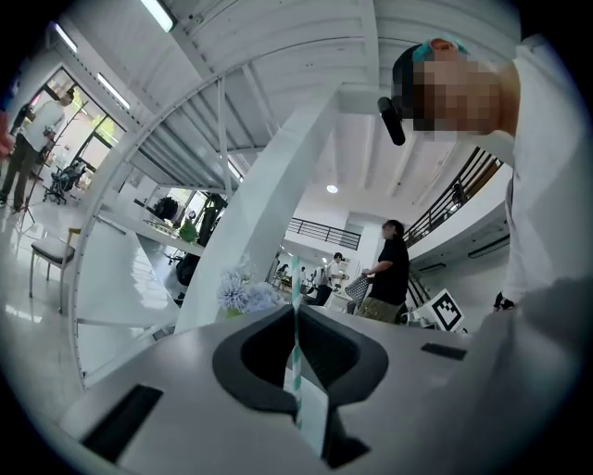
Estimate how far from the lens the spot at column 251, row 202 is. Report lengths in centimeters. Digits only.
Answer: 56.3
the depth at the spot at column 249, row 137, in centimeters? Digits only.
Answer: 88.4
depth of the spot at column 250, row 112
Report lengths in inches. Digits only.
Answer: 27.1
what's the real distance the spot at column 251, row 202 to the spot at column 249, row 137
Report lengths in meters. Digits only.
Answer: 0.695
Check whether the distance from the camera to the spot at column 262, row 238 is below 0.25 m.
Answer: no
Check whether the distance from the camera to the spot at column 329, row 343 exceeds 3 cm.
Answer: yes
